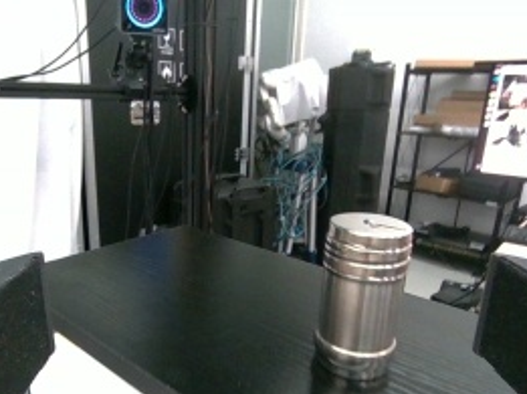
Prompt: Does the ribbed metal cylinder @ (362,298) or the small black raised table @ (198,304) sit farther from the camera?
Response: The small black raised table, it's more distant.

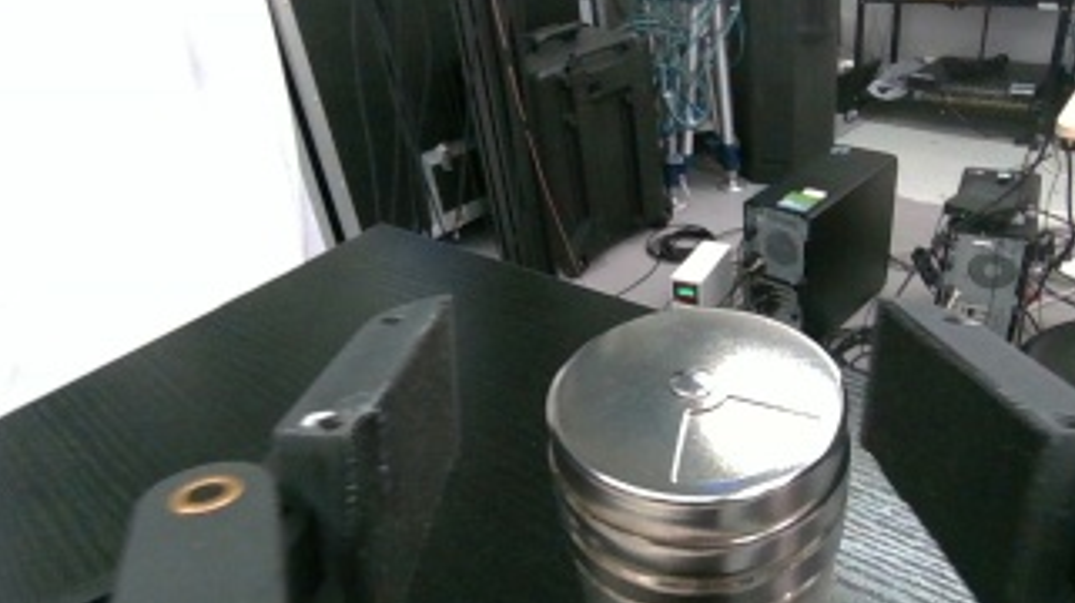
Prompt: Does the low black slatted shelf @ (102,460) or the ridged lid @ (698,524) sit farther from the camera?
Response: The low black slatted shelf, it's more distant.

